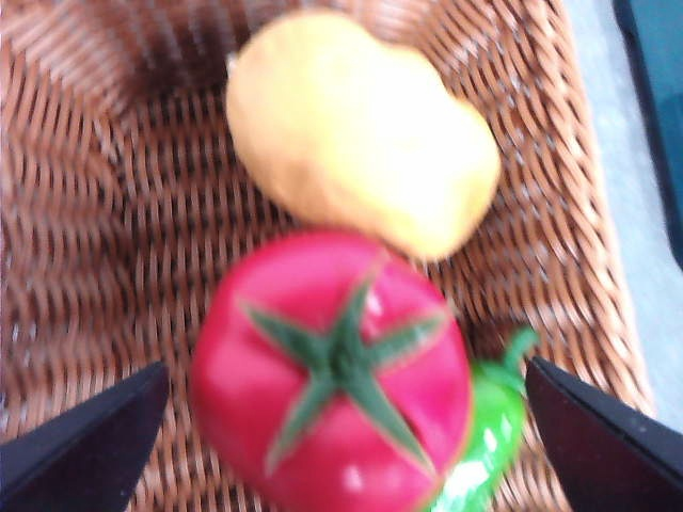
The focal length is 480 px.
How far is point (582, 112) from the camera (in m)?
0.157
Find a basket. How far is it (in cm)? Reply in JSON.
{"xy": [131, 203], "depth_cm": 18.8}
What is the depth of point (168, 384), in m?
0.124
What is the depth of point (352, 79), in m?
0.140
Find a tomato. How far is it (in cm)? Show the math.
Pixel: (331, 376)
Endpoints: (191, 371), (469, 371)
Apparent size = 469 - 191 = 278 px
Physical size ≈ 7.7 cm
Distance = focal length * physical size / apparent size = 480 * 7.7 / 278 = 13.3 cm
